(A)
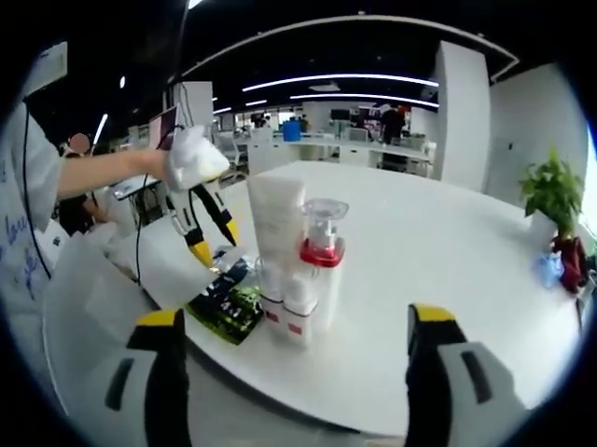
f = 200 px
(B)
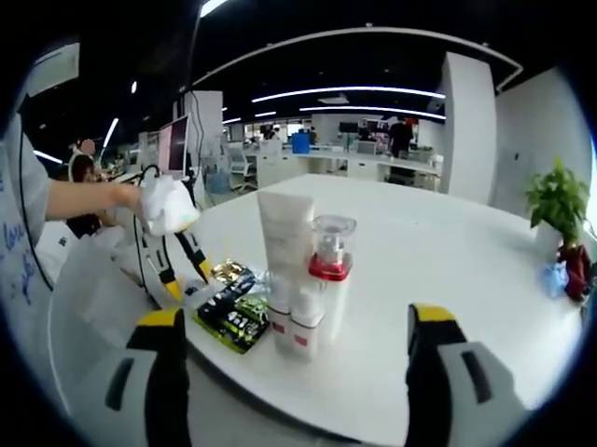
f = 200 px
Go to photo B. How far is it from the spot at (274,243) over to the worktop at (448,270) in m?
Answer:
As the crow flies, the spot at (274,243) to the worktop at (448,270) is 0.380 m.
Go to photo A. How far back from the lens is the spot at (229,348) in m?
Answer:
The camera is separated from the spot at (229,348) by 0.196 m.
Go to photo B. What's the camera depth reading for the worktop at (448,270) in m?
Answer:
The scene depth at the worktop at (448,270) is 0.320 m.
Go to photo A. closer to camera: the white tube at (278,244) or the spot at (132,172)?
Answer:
Between the white tube at (278,244) and the spot at (132,172), the lens is nearest to the white tube at (278,244).
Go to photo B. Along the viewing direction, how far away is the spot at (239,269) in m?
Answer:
Seen from the camera, the spot at (239,269) lies at a depth of 0.367 m.
